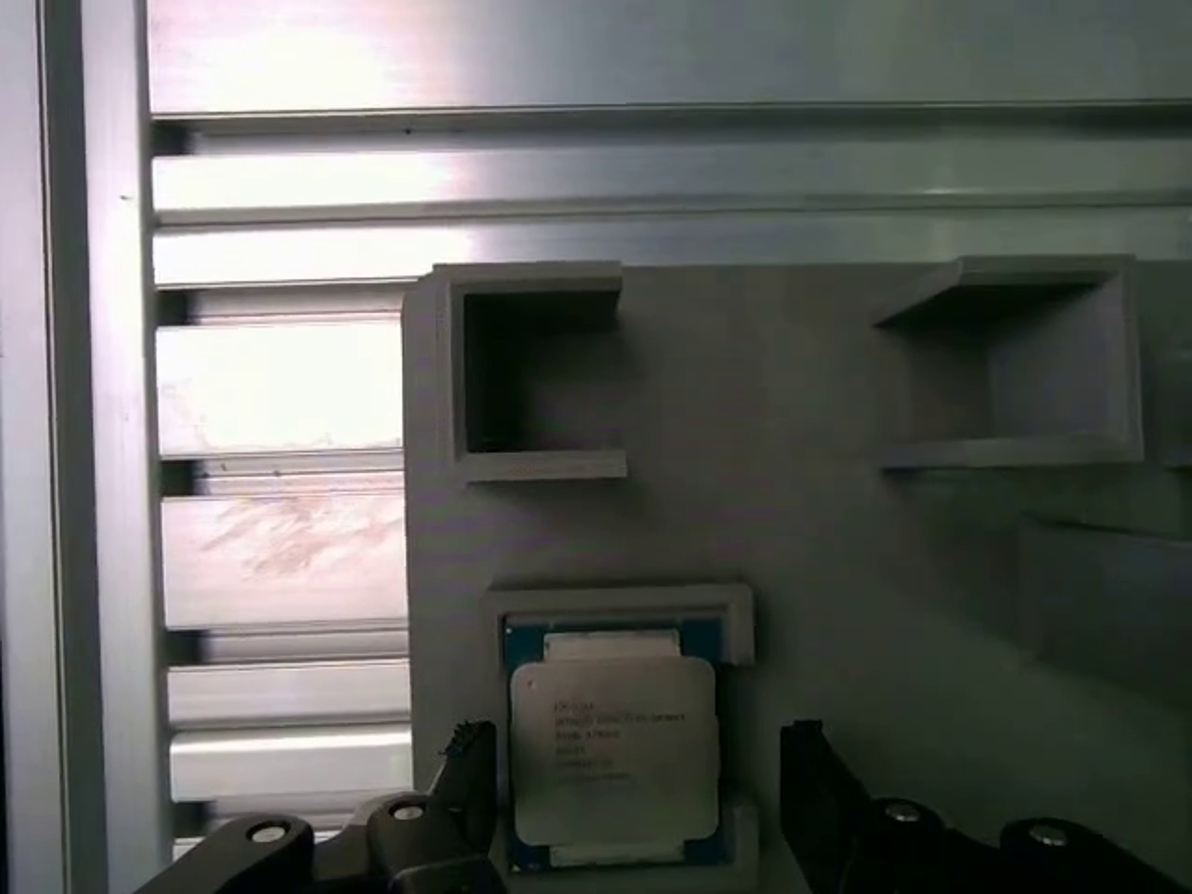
If the grey fixture block at pixel [1103, 595] marks the destination, how far should the grey parts holder at pixel [1019, 345] travel left/right, up/down and forward/back as the camera sees it? 0.011m to the right, then 0.052m down, then 0.010m back.
The gripper's maximum opening is 0.034m. Is the grey parts holder at pixel [1019, 345] too wide to go between the fingers? Yes.
